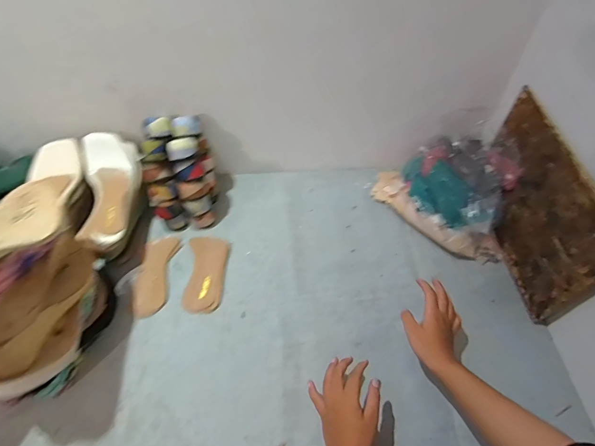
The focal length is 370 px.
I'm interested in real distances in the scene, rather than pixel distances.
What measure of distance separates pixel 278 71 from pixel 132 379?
0.61m

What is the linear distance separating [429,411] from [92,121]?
2.668ft

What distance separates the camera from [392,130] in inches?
33.08

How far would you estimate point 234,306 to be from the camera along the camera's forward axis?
692 mm

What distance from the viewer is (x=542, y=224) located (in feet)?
2.02

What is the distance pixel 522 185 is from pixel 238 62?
1.943 feet

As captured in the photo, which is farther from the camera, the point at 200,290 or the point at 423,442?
the point at 200,290

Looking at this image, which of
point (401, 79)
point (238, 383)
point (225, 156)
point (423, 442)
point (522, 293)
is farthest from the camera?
point (225, 156)

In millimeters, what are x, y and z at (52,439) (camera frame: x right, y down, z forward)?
(-361, 322, 587)

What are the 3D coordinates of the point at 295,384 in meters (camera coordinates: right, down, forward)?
(-0.001, 0.264, 0.607)

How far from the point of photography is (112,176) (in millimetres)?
754

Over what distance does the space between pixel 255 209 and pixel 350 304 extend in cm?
30.6

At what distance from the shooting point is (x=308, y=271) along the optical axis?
0.74 metres

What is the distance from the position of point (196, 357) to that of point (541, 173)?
0.68 m

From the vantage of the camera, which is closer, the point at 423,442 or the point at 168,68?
the point at 423,442

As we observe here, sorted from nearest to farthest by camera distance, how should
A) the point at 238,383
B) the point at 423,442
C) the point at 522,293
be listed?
the point at 423,442, the point at 238,383, the point at 522,293

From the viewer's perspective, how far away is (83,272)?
0.61 m

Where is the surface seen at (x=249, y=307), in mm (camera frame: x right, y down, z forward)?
(-86, 155, 690)

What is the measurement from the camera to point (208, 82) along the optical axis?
732 millimetres

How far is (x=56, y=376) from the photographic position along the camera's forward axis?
58.3 cm

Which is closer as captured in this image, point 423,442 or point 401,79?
point 423,442

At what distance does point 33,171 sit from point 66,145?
74 mm

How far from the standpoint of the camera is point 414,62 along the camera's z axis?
0.70 m
